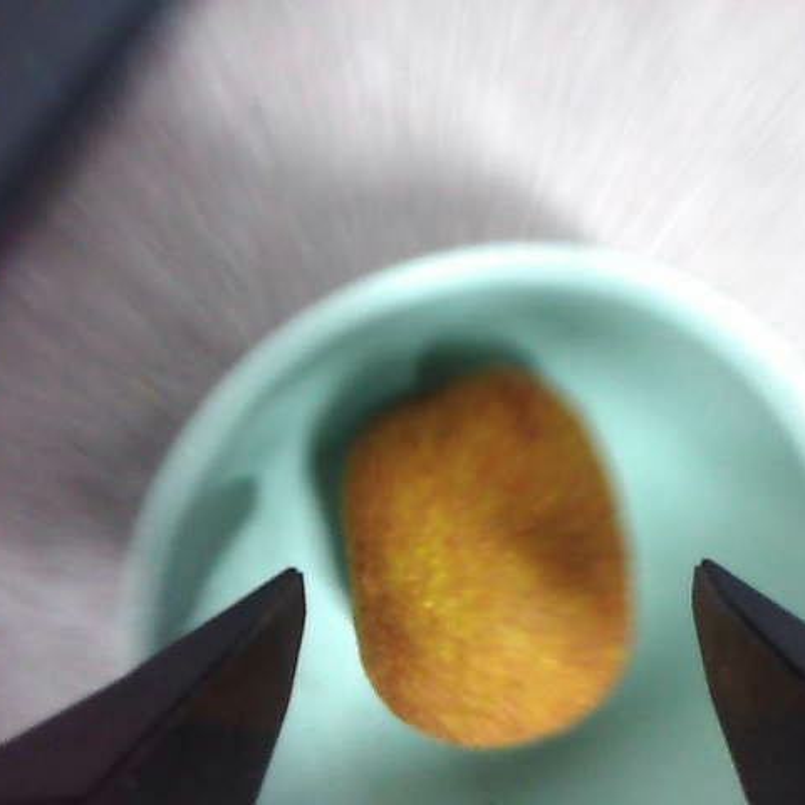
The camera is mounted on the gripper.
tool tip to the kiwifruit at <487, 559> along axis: 0.6 cm
